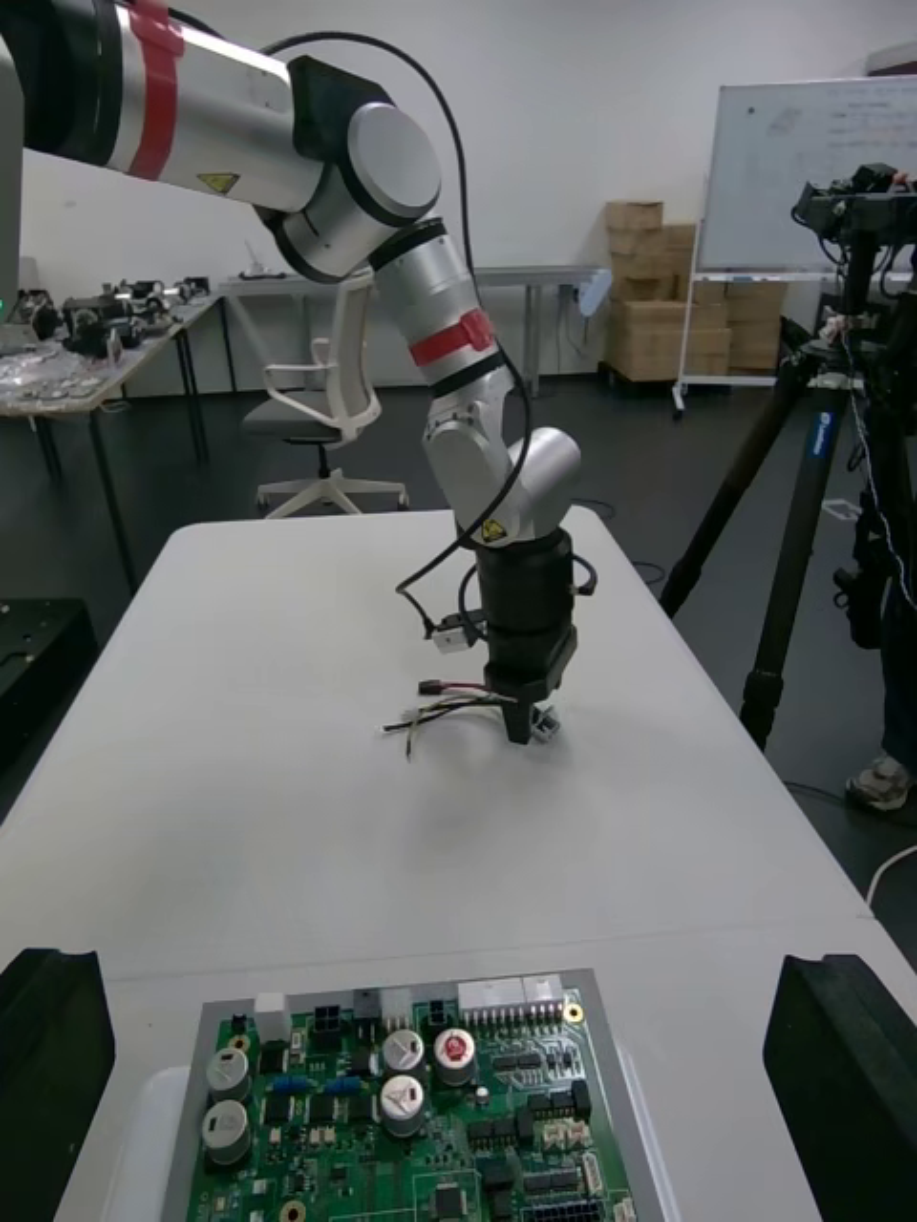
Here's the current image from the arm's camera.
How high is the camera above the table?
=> 49.1 cm
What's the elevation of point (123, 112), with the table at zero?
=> 53.7 cm
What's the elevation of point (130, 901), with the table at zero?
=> 0.0 cm
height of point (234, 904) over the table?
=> 0.0 cm
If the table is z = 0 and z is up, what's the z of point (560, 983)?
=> 15.4 cm
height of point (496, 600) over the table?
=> 16.8 cm
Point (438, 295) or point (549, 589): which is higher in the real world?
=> point (438, 295)
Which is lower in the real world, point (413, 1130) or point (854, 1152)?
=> point (413, 1130)
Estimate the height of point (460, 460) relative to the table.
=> 30.2 cm
